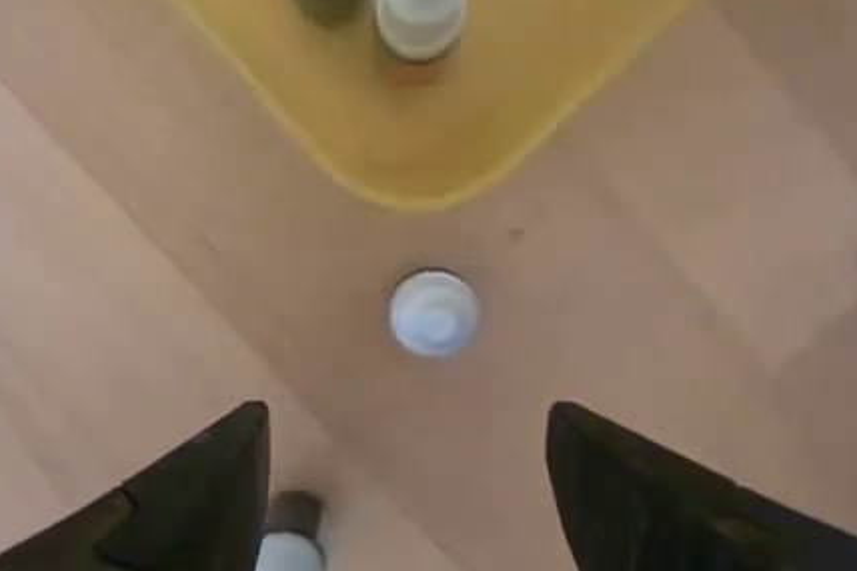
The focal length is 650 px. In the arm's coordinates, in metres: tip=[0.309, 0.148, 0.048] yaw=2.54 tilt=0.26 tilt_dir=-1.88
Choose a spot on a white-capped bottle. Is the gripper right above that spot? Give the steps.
White-capped bottle: at (429, 313)
Where the gripper would land: (420, 370)
Error right in the picture: about 0.001 m
Error up in the picture: about 0.019 m
Picture right, in the arm's axes = (cos(yaw), sin(yaw)) = (cos(2.54), sin(2.54)) = (-0.824, 0.566)
Picture up, in the arm's axes = (-sin(yaw), cos(yaw)) = (-0.566, -0.824)
Move = error right * picture right + error up * picture up = 0.001 * (-0.824, 0.566) + 0.019 * (-0.566, -0.824) = (-0.012, -0.015) m
Target = tip + move = (0.309, 0.148) + (-0.012, -0.015) = (0.297, 0.133) m
Length of the move = sqrt((-0.012)^2 + (-0.015)^2) = 0.019 m
Lined up (within 0.02 m)? 0.019 < 0.02, so yes
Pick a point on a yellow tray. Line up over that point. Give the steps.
Yellow tray: at (527, 83)
Where the gripper would land: (420, 370)
Error right in the picture: about 0.025 m
Error up in the picture: about 0.071 m
Picture right, in the arm's axes = (cos(yaw), sin(yaw)) = (cos(2.54), sin(2.54)) = (-0.824, 0.566)
Picture up, in the arm's axes = (-sin(yaw), cos(yaw)) = (-0.566, -0.824)
Move = error right * picture right + error up * picture up = 0.025 * (-0.824, 0.566) + 0.071 * (-0.566, -0.824) = (-0.061, -0.044) m
Target = tip + move = (0.309, 0.148) + (-0.061, -0.044) = (0.248, 0.104) m
Length of the move = sqrt((-0.061)^2 + (-0.044)^2) = 0.075 m
Lined up to begin with (within 0.02 m)? 0.075 >= 0.02, so no
